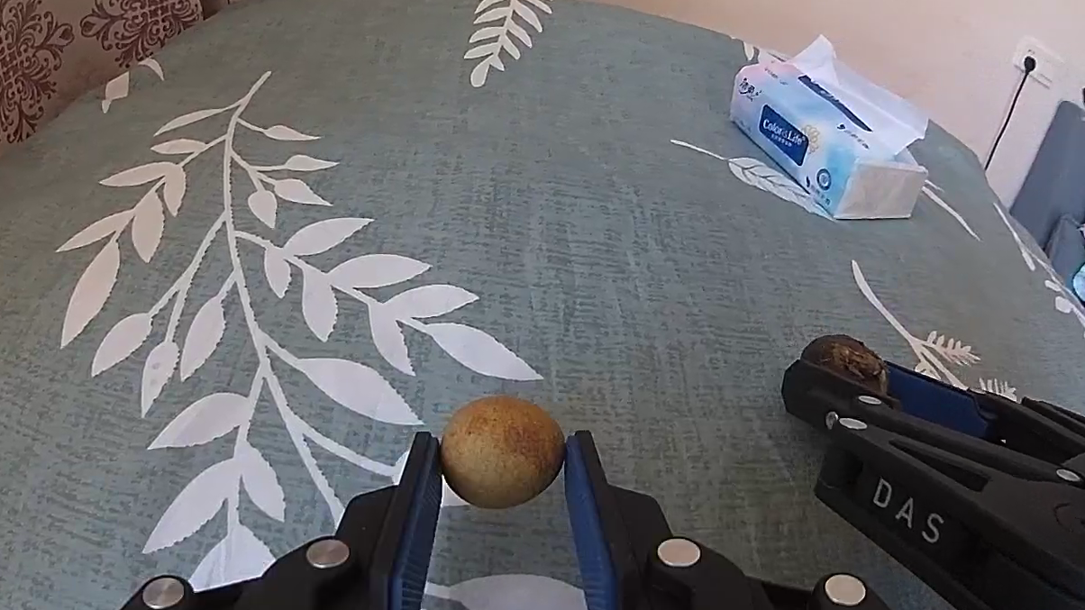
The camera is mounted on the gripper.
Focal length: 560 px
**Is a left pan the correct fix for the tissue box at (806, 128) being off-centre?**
no

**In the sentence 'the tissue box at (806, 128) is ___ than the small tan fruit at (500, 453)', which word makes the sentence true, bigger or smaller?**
bigger

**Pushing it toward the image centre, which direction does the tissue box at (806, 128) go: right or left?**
left

